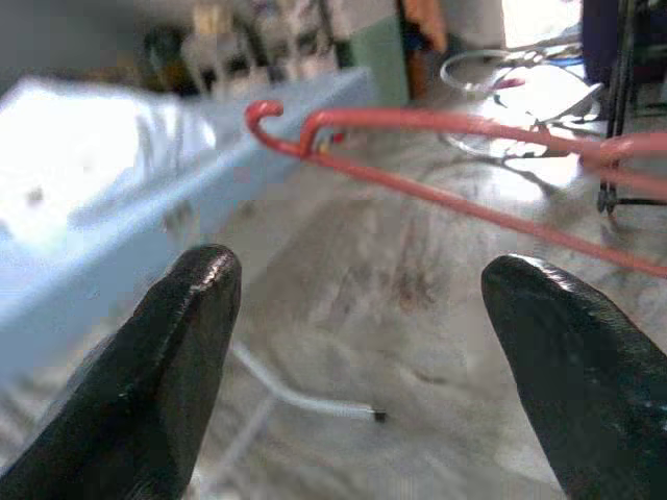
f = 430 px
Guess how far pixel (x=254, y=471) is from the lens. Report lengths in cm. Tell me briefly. Pixel (x=254, y=471) sits about 91.6 centimeters away.
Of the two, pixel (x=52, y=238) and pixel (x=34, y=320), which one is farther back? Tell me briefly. That would be pixel (x=52, y=238).
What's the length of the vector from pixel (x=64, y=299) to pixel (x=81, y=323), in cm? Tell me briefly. Approximately 2.2 centimeters.
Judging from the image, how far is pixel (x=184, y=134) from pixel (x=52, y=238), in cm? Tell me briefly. Close to 15.4 centimeters.
